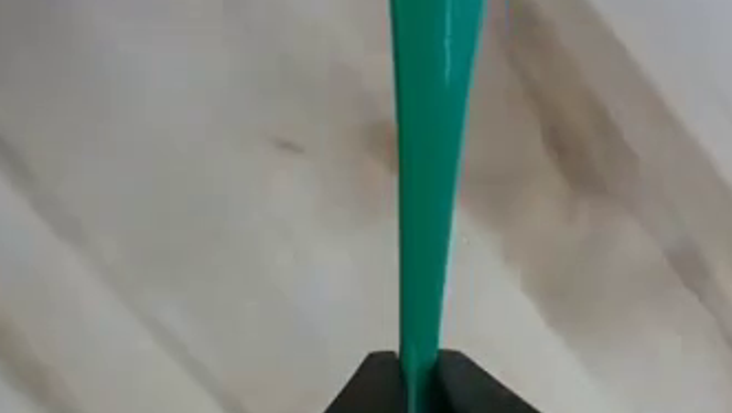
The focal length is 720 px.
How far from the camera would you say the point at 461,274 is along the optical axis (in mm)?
193

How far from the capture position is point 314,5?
0.178m

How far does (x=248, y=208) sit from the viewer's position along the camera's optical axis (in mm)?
189

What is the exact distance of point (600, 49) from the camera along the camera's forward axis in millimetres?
181

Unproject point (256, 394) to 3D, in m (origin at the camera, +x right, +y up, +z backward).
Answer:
(-0.031, -0.053, -0.200)

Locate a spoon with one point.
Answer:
(431, 98)

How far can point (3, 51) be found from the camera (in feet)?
0.590

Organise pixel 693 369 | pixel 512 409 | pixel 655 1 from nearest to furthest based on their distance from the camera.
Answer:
1. pixel 512 409
2. pixel 655 1
3. pixel 693 369

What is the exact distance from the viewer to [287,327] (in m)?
0.196

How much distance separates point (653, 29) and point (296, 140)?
0.092 m

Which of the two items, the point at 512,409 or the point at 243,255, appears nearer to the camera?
the point at 512,409

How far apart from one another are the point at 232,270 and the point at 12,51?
77 mm

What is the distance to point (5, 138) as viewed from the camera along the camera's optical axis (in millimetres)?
184

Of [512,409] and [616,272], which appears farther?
[616,272]

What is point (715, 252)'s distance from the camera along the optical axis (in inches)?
7.54

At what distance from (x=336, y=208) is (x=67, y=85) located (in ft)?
0.243

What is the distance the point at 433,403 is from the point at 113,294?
0.126 meters

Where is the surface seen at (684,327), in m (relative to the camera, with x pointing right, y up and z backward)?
(0.088, -0.034, -0.196)
